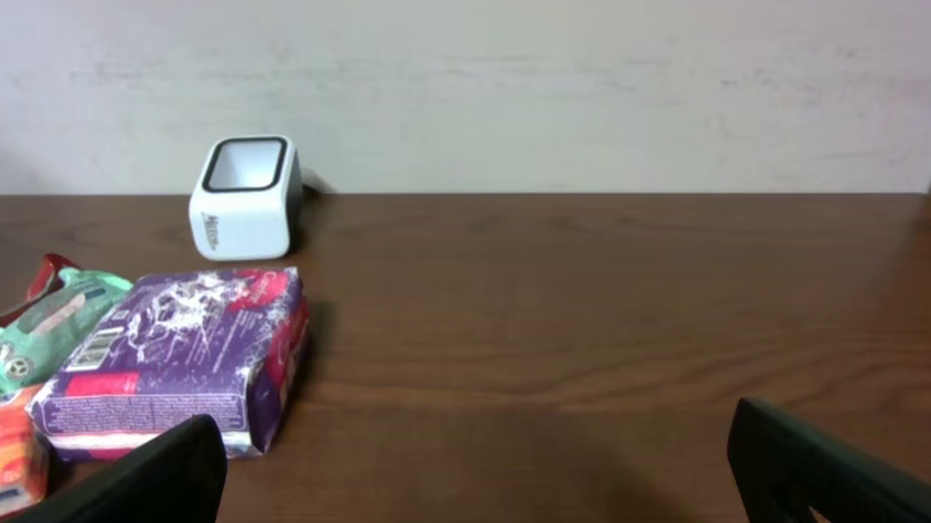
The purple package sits 11.1 inches from the camera.
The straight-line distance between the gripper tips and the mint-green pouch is 14.1 inches.
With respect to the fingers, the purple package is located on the left.
